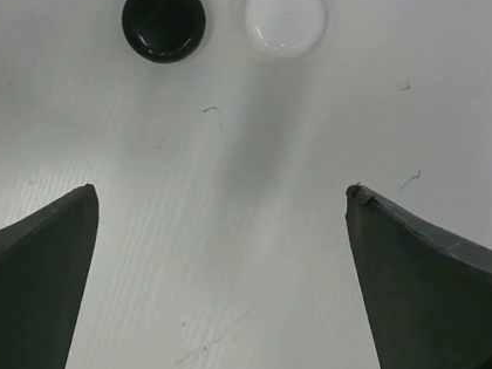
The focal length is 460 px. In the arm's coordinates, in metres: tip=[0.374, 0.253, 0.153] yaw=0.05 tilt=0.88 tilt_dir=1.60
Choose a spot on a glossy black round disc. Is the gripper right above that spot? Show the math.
Glossy black round disc: pixel (163, 12)
Going straight down, the gripper lands at: (216, 168)
Gap right in the image ≈ -0.031 m
Gap up in the image ≈ 0.091 m
Image right, in the arm's axes = (cos(yaw), sin(yaw)) = (cos(0.05), sin(0.05)) = (0.999, 0.050)
Image up, in the arm's axes = (-sin(yaw), cos(yaw)) = (-0.050, 0.999)
Move = gap right × image right + gap up × image up = -0.031 × (0.999, 0.050) + 0.091 × (-0.050, 0.999) = (-0.036, 0.089) m
Goal = tip + move = (0.374, 0.253) + (-0.036, 0.089) = (0.338, 0.342) m
Distance to move = √((-0.036)² + 0.089²) = 0.096 m
Lined up (within 0.02 m)? 0.096 ≥ 0.02, so no
